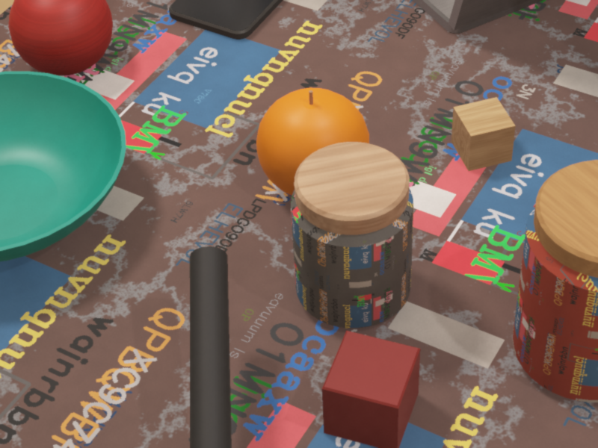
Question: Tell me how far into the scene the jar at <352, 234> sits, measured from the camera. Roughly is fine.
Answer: About 717 mm

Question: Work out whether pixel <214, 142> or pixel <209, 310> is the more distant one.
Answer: Pixel <214, 142>

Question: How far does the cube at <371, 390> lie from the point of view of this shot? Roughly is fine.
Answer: About 690 mm

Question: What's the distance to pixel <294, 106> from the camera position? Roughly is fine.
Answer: About 823 mm

